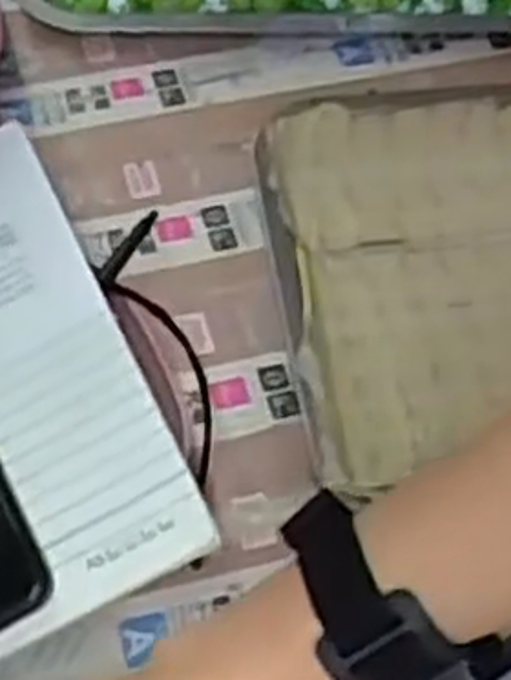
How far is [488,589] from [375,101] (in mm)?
342

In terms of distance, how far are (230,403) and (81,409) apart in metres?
0.110

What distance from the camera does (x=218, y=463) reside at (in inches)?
21.40

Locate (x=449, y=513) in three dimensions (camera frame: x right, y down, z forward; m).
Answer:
(0.058, 0.051, 0.372)

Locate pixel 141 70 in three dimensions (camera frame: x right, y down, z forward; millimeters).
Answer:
(-63, -149, 672)

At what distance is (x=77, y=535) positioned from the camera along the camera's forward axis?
0.453 meters

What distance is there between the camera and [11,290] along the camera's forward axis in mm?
489

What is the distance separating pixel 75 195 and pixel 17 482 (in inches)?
7.89

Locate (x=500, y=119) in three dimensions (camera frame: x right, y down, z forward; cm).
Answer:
(12.9, -11.6, 64.9)

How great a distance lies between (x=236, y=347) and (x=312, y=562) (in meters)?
0.195

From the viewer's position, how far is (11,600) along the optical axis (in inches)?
17.44

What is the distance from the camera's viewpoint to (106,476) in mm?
458

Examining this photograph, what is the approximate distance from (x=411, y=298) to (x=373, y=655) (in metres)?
0.260

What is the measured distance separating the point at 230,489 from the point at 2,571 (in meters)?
0.121

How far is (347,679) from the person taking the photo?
37.8 centimetres

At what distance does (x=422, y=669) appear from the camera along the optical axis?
0.379 m

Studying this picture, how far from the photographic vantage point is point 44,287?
0.485 metres

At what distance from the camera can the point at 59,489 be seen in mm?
461
